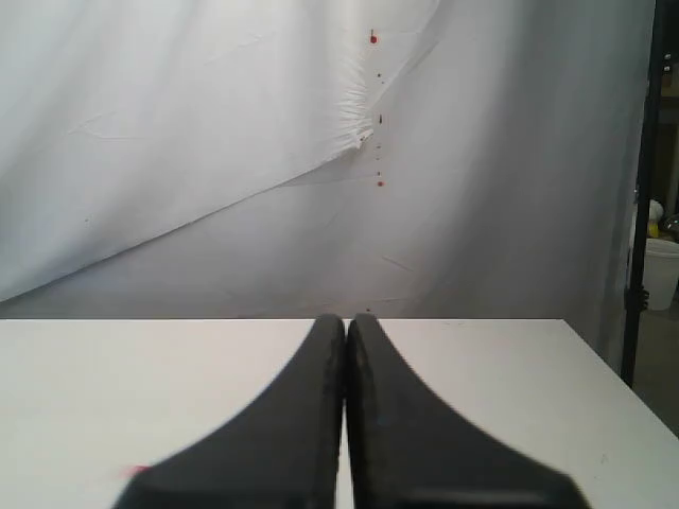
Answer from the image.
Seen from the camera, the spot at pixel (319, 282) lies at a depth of 101.8 centimetres.
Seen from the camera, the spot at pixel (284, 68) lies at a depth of 90.2 centimetres.
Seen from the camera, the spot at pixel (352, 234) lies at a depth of 99.7 centimetres.
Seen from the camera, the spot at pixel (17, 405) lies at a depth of 52.3 centimetres.
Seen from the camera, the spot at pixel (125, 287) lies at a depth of 100.3 centimetres.
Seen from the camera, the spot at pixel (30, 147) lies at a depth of 91.0 centimetres.
